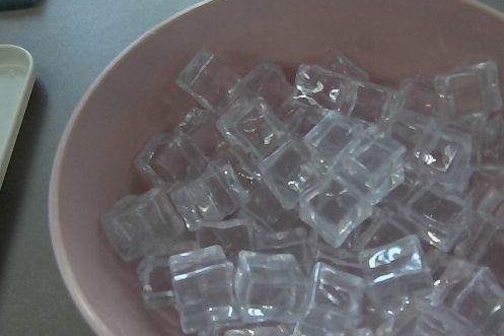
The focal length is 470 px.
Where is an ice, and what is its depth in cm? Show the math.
Location: (201, 273)
Edge pixels: (196, 250), (213, 324)
Size in pixels = sqrt((213 - 196)^2 + (324 - 250)^2) = 76 px
Actual size ≈ 3.0 cm
Distance from the camera = focal length * actual size / size in pixels = 470 * 3.0 / 76 = 18.6 cm
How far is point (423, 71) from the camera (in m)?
0.232
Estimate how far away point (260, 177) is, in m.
0.217
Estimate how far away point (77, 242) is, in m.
0.171
